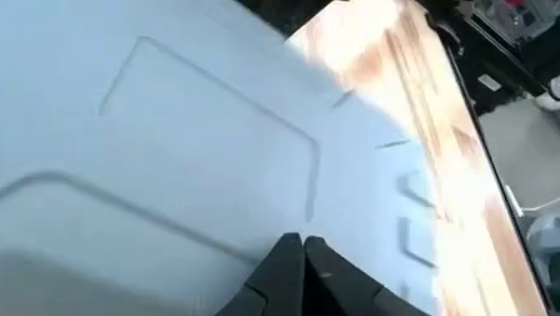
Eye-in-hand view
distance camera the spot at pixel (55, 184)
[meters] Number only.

0.097

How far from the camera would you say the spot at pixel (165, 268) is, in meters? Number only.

0.102

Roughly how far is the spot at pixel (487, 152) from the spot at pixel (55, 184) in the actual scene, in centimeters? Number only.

42.4

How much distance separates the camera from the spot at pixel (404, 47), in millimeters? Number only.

426

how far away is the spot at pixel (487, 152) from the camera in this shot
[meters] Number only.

0.425

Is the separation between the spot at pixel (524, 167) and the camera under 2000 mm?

No.

